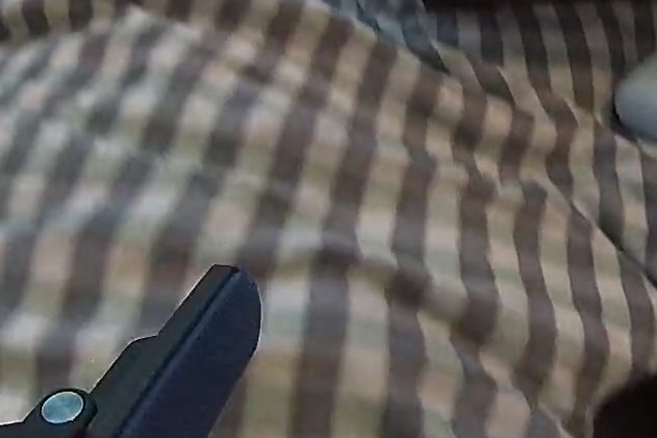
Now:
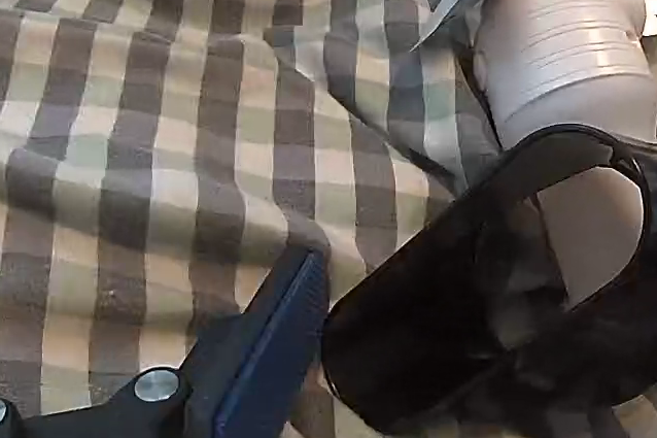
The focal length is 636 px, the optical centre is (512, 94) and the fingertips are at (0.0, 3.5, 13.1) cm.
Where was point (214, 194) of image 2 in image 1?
[535, 301]
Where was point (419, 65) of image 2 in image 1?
out of view
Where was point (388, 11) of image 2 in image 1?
[644, 170]
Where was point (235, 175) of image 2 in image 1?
[545, 288]
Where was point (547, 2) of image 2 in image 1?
out of view
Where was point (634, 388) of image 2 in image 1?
out of view
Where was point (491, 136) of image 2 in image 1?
out of view
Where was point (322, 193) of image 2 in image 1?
[606, 308]
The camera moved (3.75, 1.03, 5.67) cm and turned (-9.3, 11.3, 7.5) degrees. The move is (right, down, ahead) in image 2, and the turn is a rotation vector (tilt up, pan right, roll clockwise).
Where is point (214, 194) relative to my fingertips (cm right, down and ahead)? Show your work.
Same point in image 1: (535, 301)
Lens distortion: too large to triangulate
Estimated depth ≈ 11.4 cm
Right of the camera ≈ -5.9 cm
Down from the camera ≈ 2.0 cm
Offset = (right, down, depth) - fingertips = (-5.9, 2.0, 11.4) - (0.0, 3.5, 13.1) = (-5.9, -1.5, -1.7) cm
Between the fingers? no
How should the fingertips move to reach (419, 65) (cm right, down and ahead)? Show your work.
Same point in image 1: out of view, so can't triangulate
Estimated depth ≈ 16.2 cm
Right of the camera = (x - centre x) · depth / focal length = (419 - 512) · 16.2 / 636 = -2.4 cm
Down from the camera = (y - centre y) · depth / focal length = (65 - 94) · 16.2 / 636 = -0.7 cm
Offset = (right, down, depth) - fingertips = (-2.4, -0.7, 16.2) - (0.0, 3.5, 13.1) = (-2.4, -4.2, 3.1) cm
Between the fingers? no
